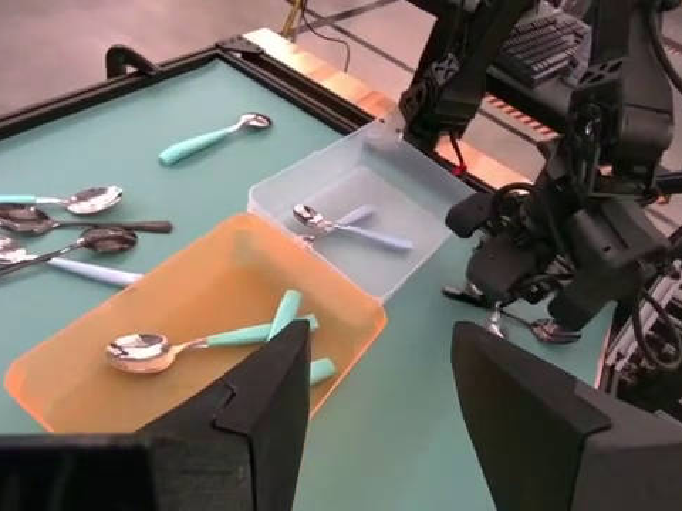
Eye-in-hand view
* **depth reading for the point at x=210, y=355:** 42.8 centimeters
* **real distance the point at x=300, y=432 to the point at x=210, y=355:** 36.1 centimeters
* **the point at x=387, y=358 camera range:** 48.0 centimeters
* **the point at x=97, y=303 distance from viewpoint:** 43.5 centimeters
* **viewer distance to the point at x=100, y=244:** 47.1 centimeters
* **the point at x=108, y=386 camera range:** 38.4 centimeters
